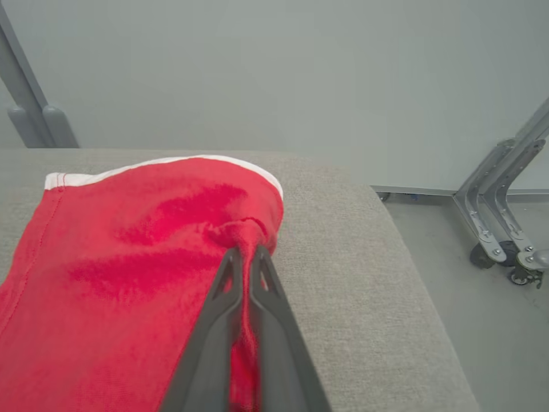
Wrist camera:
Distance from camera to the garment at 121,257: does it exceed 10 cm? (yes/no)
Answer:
yes
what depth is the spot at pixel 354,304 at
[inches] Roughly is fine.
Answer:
The depth is 8 in.
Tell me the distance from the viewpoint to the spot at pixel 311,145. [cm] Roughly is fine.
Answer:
65 cm, roughly.
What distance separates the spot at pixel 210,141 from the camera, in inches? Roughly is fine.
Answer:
Looks like 24 in.
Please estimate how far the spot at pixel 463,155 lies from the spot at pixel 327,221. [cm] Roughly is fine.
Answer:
Around 59 cm.
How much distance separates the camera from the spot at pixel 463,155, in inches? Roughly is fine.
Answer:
27 in.
